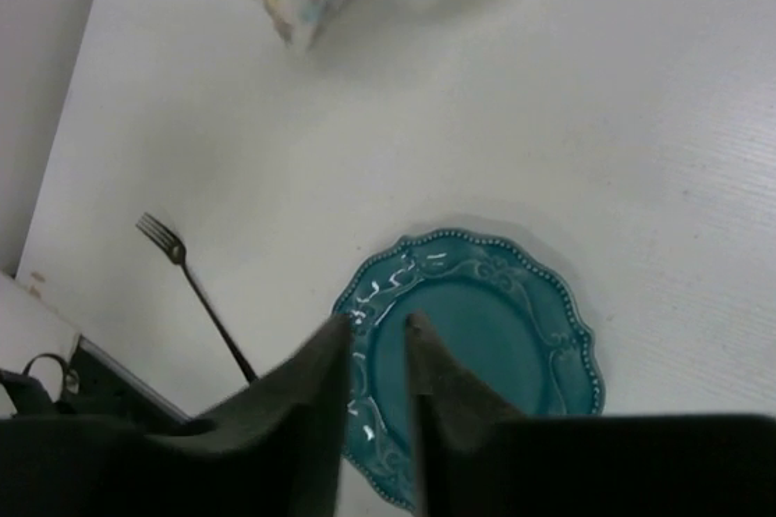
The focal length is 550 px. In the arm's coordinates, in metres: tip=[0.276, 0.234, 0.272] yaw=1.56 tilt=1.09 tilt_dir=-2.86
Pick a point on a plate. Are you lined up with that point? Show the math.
Plate: pixel (500, 310)
Spot straight below the gripper: (563, 325)
Error right in the image ~ -0.044 m
Error up in the image ~ 0.011 m
Image right, in the arm's axes = (cos(yaw), sin(yaw)) = (cos(1.56), sin(1.56)) = (0.011, 1.000)
Image up, in the arm's axes = (-sin(yaw), cos(yaw)) = (-1.000, 0.011)
Move = error right * image right + error up * image up = -0.044 * (0.011, 1.000) + 0.011 * (-1.000, 0.011) = (-0.011, -0.044) m
New position = tip + move = (0.276, 0.234) + (-0.011, -0.044) = (0.265, 0.190) m
Length of the move = sqrt((-0.011)**2 + (-0.044)**2) = 0.045 m
Lined up (within 0.02 m)? 0.045 >= 0.02, so no
